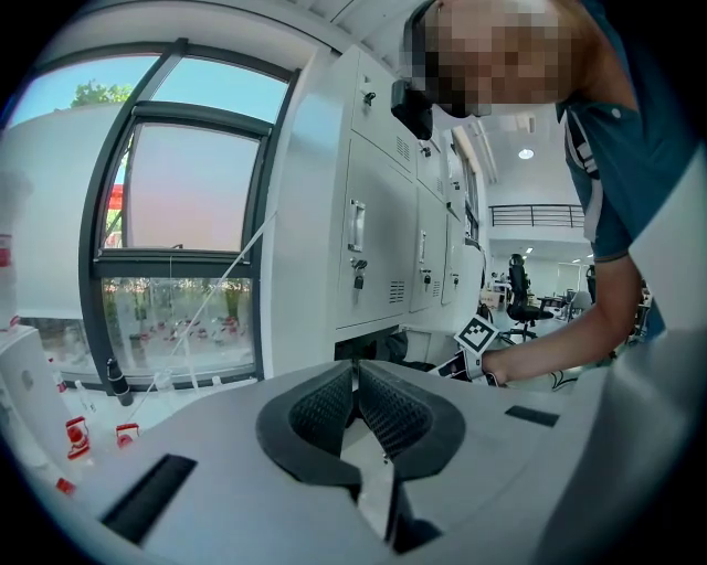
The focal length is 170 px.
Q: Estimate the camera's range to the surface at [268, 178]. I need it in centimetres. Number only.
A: 81.0
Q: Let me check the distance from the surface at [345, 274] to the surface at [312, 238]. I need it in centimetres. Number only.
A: 11.3
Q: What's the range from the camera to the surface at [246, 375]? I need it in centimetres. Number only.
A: 89.2
